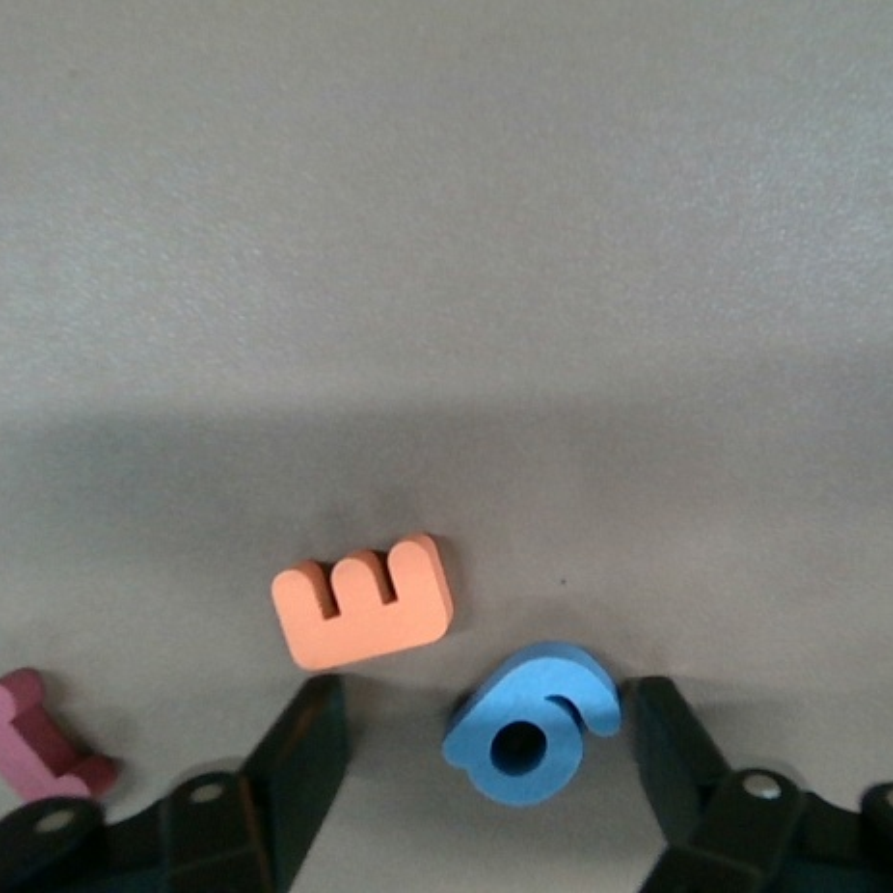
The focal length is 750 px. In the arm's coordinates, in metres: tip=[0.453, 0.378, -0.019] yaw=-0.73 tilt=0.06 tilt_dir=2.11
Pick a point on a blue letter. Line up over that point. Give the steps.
Blue letter: pixel (529, 726)
Spot straight below the gripper: (493, 704)
Error right in the picture ≈ 0.009 m
Error up in the picture ≈ 0.001 m
Picture right, in the arm's axes = (cos(yaw), sin(yaw)) = (cos(-0.73), sin(-0.73)) = (0.745, -0.667)
Picture up, in the arm's axes = (-sin(yaw), cos(yaw)) = (0.667, 0.745)
Move = error right * picture right + error up * picture up = 0.009 * (0.745, -0.667) + 0.001 * (0.667, 0.745) = (0.007, -0.005) m
Goal = tip + move = (0.453, 0.378) + (0.007, -0.005) = (0.460, 0.373) m
Distance to move = sqrt(0.007^2 + (-0.005)^2) = 0.009 m
Already lined up (within 0.02 m)? 0.009 < 0.02, so yes
